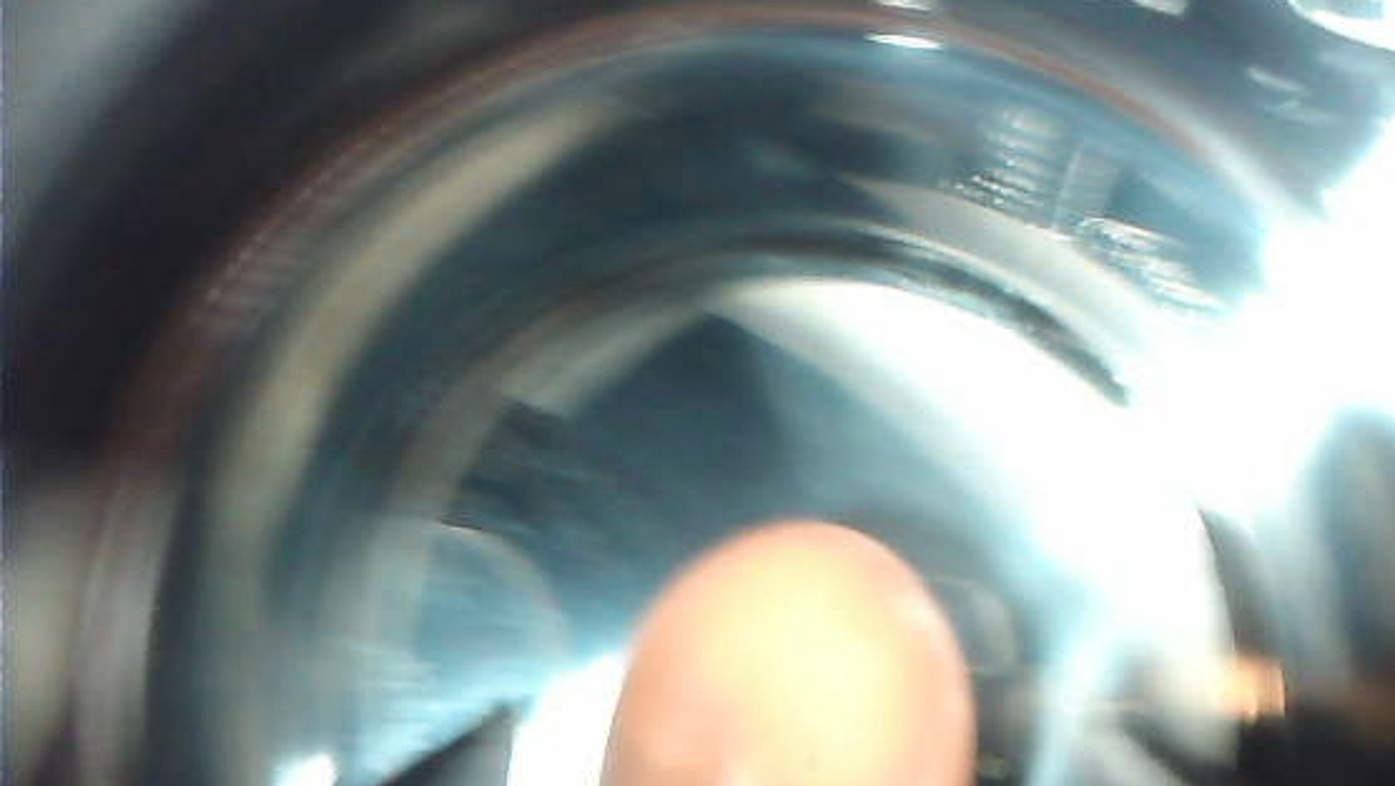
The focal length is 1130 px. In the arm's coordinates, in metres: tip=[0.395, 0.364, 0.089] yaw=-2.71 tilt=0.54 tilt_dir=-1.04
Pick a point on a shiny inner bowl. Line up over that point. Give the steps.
Shiny inner bowl: pixel (452, 410)
Spot straight below the gripper: (822, 724)
Offset right in the picture ~ -0.060 m
Offset up in the picture ~ 0.047 m
Picture right, in the arm's axes = (cos(yaw), sin(yaw)) = (cos(-2.71), sin(-2.71)) = (-0.908, -0.418)
Picture up, in the arm's axes = (-sin(yaw), cos(yaw)) = (0.418, -0.908)
Move = offset right * picture right + offset up * picture up = -0.060 * (-0.908, -0.418) + 0.047 * (0.418, -0.908) = (0.074, -0.018) m
New position = tip + move = (0.395, 0.364) + (0.074, -0.018) = (0.469, 0.346) m
Length of the move = sqrt(0.074**2 + (-0.018)**2) = 0.076 m
Lined up already (within 0.02 m)? 0.076 >= 0.02, so no
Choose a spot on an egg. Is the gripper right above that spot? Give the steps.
Egg: pixel (786, 779)
Spot straight below the gripper: (822, 724)
Offset right in the picture ~ -0.002 m
Offset up in the picture ~ -0.005 m
Picture right, in the arm's axes = (cos(yaw), sin(yaw)) = (cos(-2.71), sin(-2.71)) = (-0.908, -0.418)
Picture up, in the arm's axes = (-sin(yaw), cos(yaw)) = (0.418, -0.908)
Move = offset right * picture right + offset up * picture up = -0.002 * (-0.908, -0.418) + (-0.005) * (0.418, -0.908) = (0.000, 0.005) m
New position = tip + move = (0.395, 0.364) + (0.000, 0.005) = (0.395, 0.369) m
Length of the move = sqrt(0.000**2 + 0.005**2) = 0.005 m
Lined up (within 0.02 m)? 0.005 < 0.02, so yes
